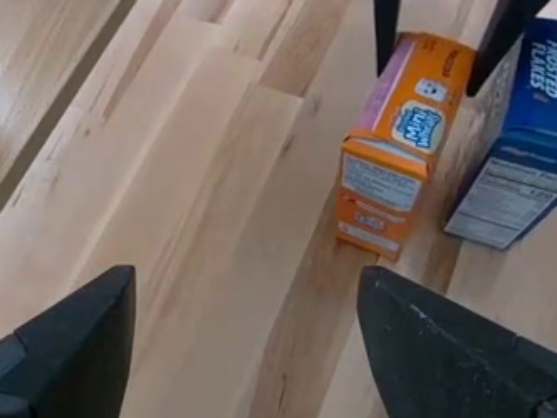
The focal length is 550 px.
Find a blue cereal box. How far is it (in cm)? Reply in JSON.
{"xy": [549, 101], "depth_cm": 23.6}
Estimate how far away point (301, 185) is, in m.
0.375
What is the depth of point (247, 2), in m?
0.452
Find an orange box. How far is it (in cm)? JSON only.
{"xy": [393, 143], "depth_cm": 23.9}
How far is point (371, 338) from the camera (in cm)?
10.0
